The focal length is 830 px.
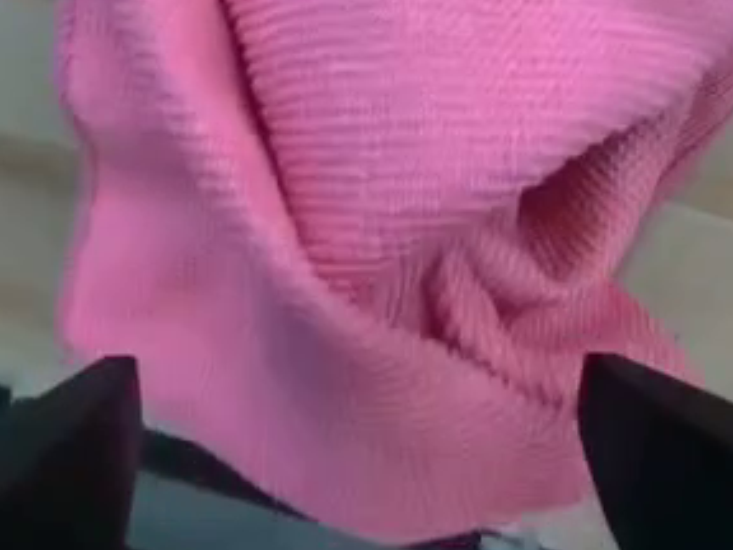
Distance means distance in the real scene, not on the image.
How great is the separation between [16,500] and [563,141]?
8.7 cm

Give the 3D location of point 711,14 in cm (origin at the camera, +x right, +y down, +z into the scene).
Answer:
(5.0, -3.8, 12.4)

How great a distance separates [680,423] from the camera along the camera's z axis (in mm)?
87

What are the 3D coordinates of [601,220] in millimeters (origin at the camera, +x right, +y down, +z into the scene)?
(40, -10, 147)

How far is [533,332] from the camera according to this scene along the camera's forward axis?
0.15 metres

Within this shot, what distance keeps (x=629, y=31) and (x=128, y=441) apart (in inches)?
3.54

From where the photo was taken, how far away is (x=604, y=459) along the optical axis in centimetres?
10.3

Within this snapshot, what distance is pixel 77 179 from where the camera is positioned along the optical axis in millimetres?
201

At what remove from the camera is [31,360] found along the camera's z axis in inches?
9.58

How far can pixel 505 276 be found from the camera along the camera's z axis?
14.5cm

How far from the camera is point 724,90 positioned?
16.1 cm

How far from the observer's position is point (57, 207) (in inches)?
8.15

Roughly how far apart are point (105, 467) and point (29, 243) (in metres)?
0.14

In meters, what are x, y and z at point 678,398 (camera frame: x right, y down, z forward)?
(0.033, 0.013, 0.093)

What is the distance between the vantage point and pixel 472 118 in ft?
0.39
